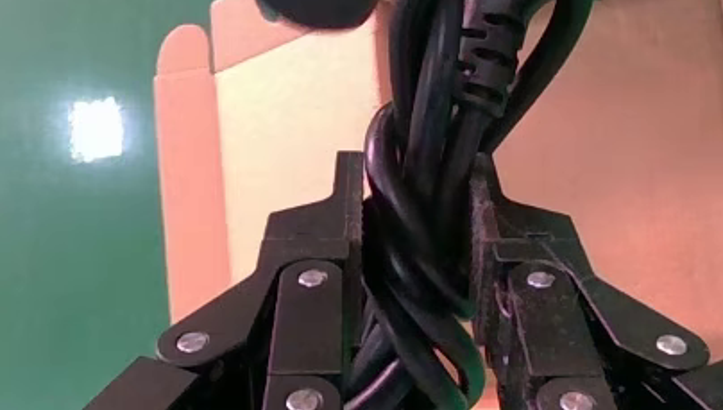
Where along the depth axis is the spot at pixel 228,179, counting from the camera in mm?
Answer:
536 millimetres
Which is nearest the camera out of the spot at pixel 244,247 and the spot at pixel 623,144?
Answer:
the spot at pixel 623,144
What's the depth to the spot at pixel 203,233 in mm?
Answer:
541 millimetres
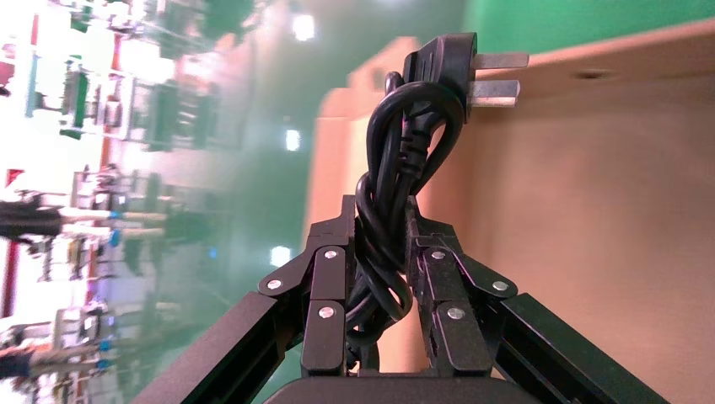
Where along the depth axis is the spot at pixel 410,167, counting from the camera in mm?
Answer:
141 millimetres
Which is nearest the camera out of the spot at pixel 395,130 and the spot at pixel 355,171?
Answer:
the spot at pixel 395,130
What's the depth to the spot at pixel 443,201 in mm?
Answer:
269 millimetres
